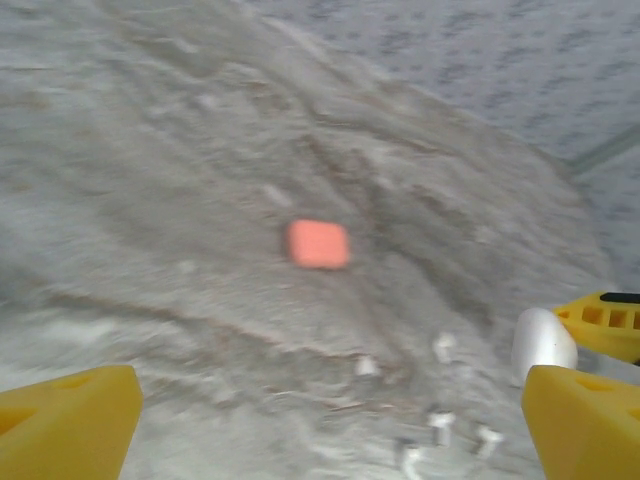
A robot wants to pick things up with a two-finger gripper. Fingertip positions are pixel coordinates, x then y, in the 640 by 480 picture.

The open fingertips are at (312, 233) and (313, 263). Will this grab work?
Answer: No

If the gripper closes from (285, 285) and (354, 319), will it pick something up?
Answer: No

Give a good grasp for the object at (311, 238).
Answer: [[311, 218], [314, 280]]

